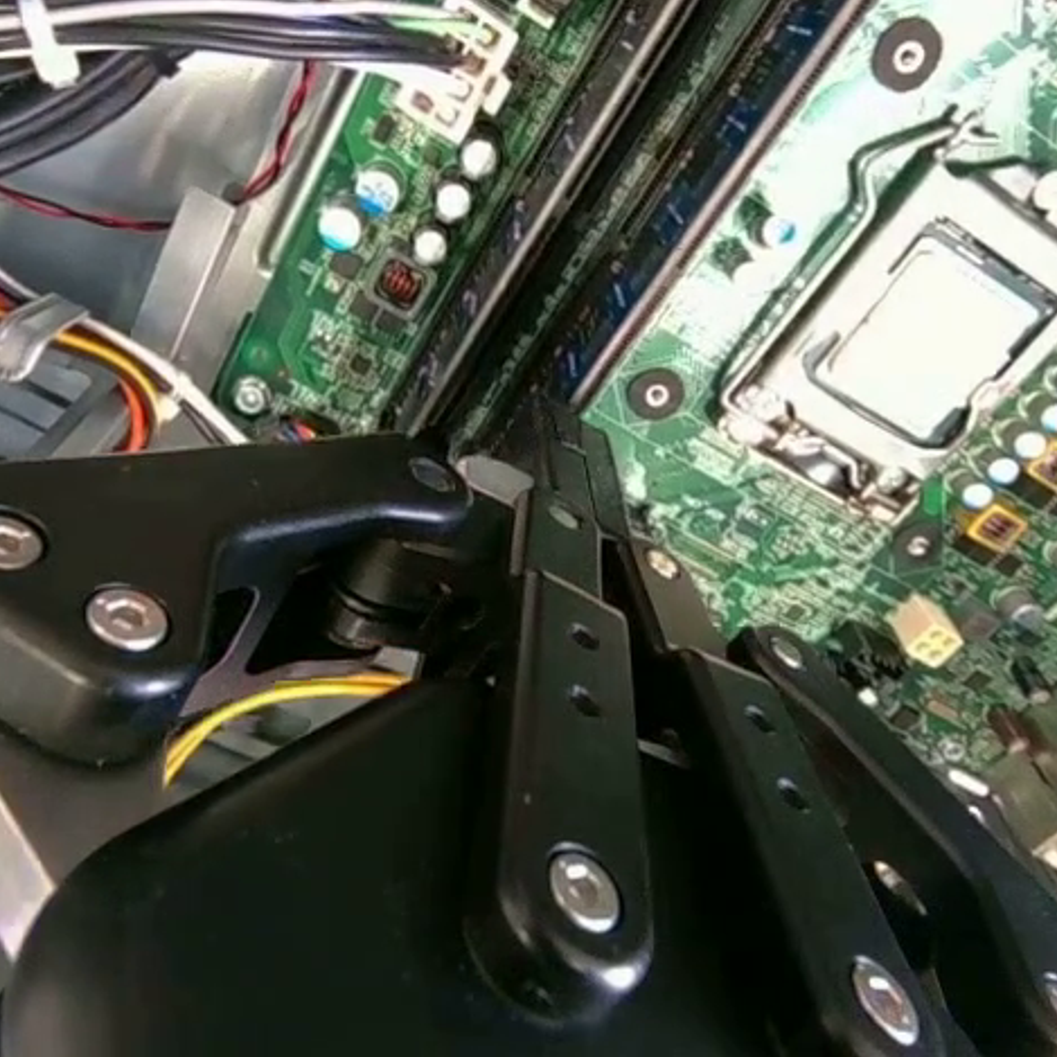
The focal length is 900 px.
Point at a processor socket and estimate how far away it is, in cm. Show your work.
Location: (949, 294)
Endpoints: (812, 482), (1013, 199)
Apparent span = √((1013 - 812)² + (482 - 199)²) = 347 px
Real span ≈ 6.6 cm
Distance from the camera = focal length · real span / apparent span = 900 · 6.6 / 347 = 17.1 cm
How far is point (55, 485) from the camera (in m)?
0.083
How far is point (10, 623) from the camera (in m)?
0.068
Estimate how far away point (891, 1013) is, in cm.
6.4
